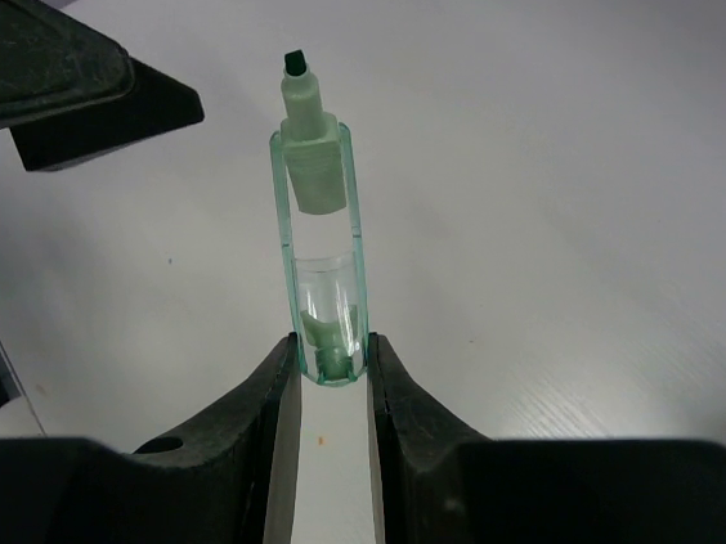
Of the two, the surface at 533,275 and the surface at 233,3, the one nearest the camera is the surface at 533,275.
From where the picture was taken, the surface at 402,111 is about 42.2 cm away.
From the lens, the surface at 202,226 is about 38.4 cm away.
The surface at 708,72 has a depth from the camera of 42.3 cm.
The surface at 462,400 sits 31.9 cm from the camera.
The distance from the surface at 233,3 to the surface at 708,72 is 42.6 cm.
